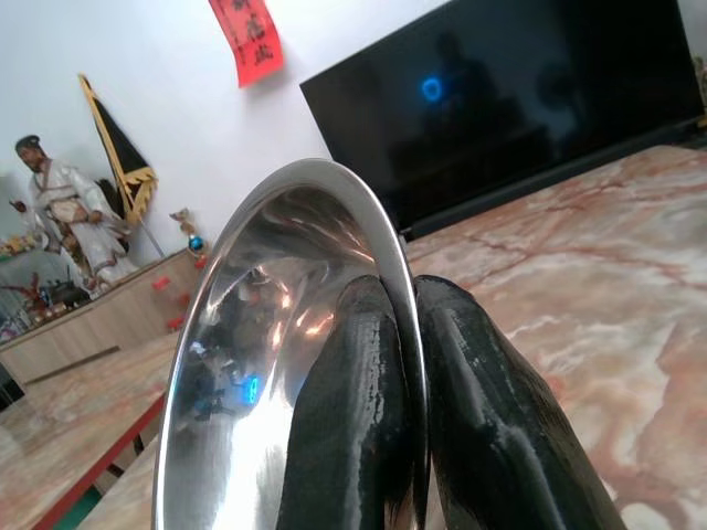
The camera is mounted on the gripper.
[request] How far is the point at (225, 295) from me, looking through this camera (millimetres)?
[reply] 206mm
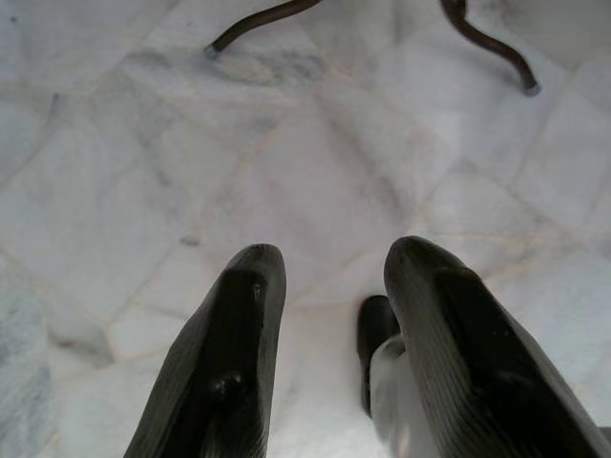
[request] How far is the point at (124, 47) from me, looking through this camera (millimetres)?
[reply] 815mm
